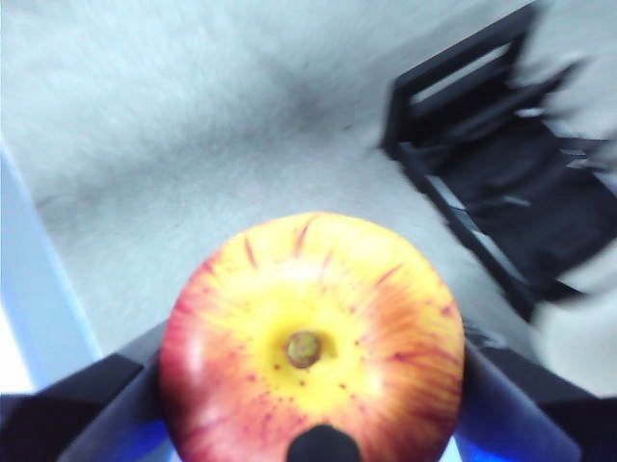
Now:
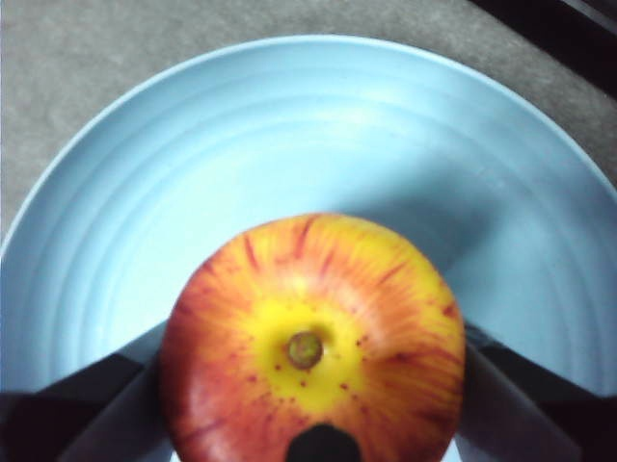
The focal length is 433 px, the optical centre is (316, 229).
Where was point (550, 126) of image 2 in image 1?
out of view
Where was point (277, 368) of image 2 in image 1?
moved
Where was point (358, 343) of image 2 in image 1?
moved
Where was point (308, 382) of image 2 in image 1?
moved
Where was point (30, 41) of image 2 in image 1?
hidden
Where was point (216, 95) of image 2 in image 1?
hidden
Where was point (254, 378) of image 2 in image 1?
moved
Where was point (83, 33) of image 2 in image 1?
hidden
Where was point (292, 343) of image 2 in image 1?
moved
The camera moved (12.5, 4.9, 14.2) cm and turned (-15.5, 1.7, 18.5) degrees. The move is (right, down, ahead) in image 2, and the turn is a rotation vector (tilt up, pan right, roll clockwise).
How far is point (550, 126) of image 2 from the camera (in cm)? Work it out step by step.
Match in image 1: out of view, so can't triangulate
Depth by eye: about 12.2 cm
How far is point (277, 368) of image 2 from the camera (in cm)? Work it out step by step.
Match in image 1: it moved, so can't triangulate
Depth by eye: about 7.9 cm
